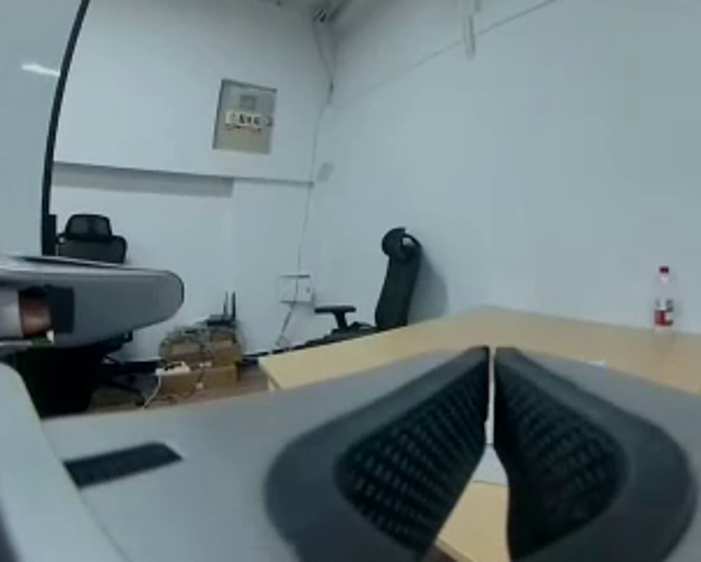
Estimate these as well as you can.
Q: Work out which of the table at x=550, y=343 and the point at x=355, y=173 is closer to the camera.
A: the table at x=550, y=343
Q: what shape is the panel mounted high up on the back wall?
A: it's roughly rectangular.
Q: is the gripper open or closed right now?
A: closed, or very nearly
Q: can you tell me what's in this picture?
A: a gripper's dark ribbed fingers are in front of a light wooden table with a plastic bottle on it, in a white-walled room with black office chairs and some boxes and cables on the floor.
Q: What's the z-distance of the point at x=664, y=157 from the camera? Use centimetres.
A: 78 cm
Q: i need the depth for the point at x=322, y=64
Use centimetres.
A: 297 cm
Q: The point at x=420, y=66 and the point at x=268, y=320: which is further from the camera?
A: the point at x=268, y=320
